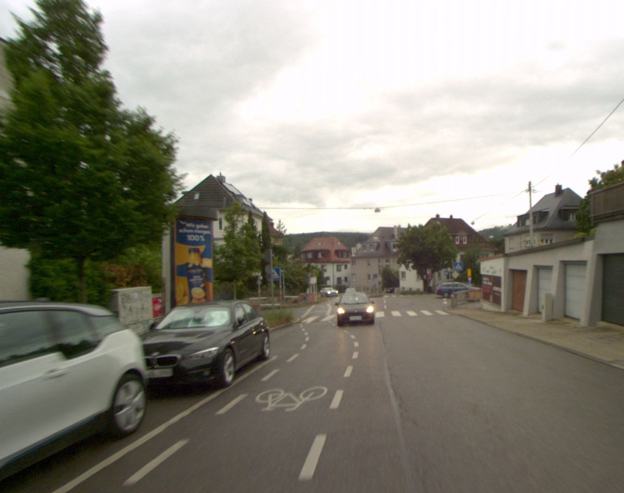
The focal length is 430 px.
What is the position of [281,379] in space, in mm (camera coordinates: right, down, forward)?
(-517, 2555, 8096)

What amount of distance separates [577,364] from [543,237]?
5011 cm

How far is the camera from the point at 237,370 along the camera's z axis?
7.86 meters

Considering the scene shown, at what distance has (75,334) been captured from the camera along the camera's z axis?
185 inches

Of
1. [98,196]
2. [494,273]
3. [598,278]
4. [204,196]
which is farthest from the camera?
[204,196]

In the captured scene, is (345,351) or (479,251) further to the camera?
(479,251)

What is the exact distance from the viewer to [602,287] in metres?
12.6

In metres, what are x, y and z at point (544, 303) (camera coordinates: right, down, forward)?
(9.52, 2.29, 15.99)

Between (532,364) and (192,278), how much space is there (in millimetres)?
9035

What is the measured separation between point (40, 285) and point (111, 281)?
3.62 m

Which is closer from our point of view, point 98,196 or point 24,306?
point 98,196

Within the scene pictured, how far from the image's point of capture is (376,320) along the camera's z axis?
2123 centimetres

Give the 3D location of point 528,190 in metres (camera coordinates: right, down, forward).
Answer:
(17.51, -4.47, 32.50)

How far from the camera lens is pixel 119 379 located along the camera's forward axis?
4918mm

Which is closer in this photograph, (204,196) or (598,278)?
(598,278)

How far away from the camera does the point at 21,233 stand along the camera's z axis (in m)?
7.81

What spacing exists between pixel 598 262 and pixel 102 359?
14.1 m

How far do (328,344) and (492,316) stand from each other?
1212 cm

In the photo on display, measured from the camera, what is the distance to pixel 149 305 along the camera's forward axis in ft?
54.4

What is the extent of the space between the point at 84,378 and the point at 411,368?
5.83 meters

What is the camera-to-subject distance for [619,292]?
11.8 m

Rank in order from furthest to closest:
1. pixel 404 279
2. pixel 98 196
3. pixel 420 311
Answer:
pixel 404 279, pixel 420 311, pixel 98 196

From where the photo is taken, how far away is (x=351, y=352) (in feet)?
35.6
